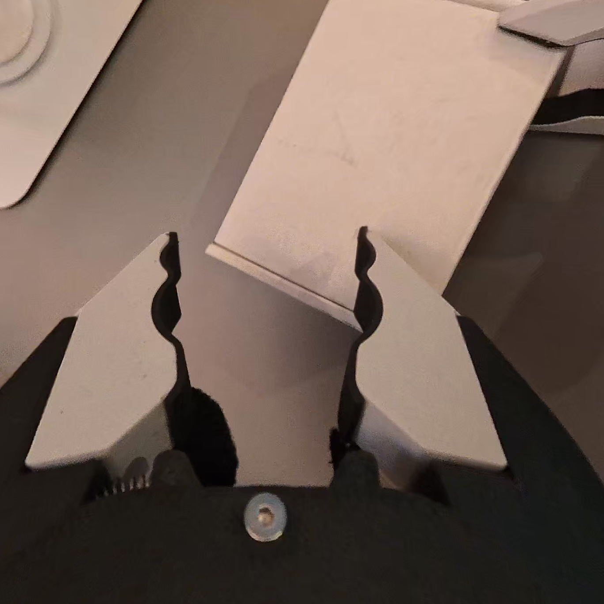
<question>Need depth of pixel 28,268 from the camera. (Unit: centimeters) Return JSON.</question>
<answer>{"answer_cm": 23.2}</answer>
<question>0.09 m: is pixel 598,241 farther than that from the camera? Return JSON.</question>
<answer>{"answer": true}</answer>
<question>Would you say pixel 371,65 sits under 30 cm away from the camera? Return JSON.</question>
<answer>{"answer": true}</answer>
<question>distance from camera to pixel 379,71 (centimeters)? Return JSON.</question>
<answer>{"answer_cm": 15.9}</answer>
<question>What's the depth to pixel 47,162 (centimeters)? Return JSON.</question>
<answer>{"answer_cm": 22.6}</answer>
